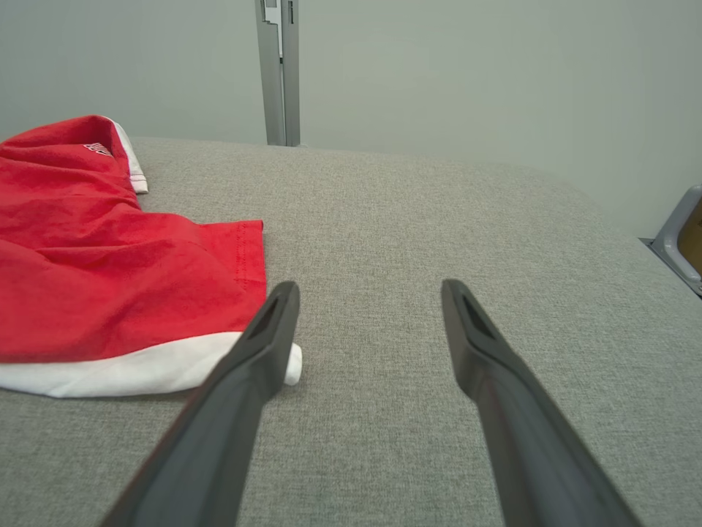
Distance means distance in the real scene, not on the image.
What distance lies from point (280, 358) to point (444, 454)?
0.414 feet

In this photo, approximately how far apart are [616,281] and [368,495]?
0.25 meters

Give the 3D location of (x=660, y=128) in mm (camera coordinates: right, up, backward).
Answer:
(647, 282, -716)

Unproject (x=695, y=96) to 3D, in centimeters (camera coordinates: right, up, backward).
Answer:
(69.0, 33.5, -67.5)

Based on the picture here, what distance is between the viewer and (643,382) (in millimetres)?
207

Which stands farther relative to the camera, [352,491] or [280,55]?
[280,55]

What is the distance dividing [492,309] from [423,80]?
0.58 metres

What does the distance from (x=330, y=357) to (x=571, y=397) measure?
0.445ft

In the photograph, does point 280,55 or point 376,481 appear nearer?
point 376,481

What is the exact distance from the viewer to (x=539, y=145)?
747 millimetres

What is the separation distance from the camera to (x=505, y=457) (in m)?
0.07

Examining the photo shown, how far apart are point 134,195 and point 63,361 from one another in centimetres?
14.9

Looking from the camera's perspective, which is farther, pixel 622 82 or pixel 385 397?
pixel 622 82

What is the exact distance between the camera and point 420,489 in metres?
0.16

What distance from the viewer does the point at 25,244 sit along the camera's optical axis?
0.23m

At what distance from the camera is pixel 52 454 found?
0.16 m

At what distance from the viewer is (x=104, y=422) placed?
0.17 meters

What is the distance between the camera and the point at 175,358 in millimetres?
171

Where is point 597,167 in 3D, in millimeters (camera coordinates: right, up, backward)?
(546, 213, -774)

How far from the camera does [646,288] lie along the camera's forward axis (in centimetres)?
27.9

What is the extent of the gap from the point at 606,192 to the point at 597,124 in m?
0.18
